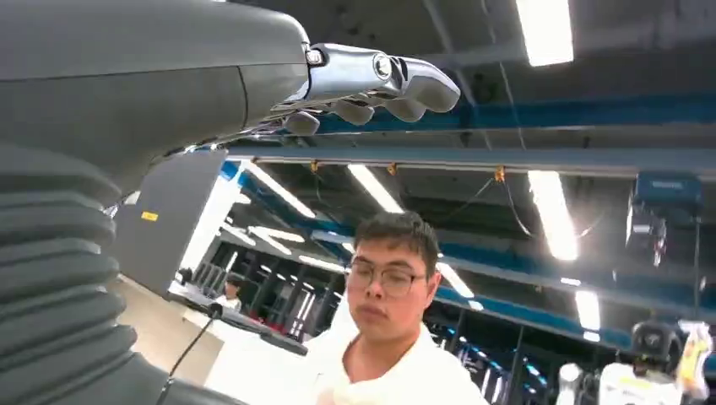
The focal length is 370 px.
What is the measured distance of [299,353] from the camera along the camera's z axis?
553 millimetres

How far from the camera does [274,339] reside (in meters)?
0.54
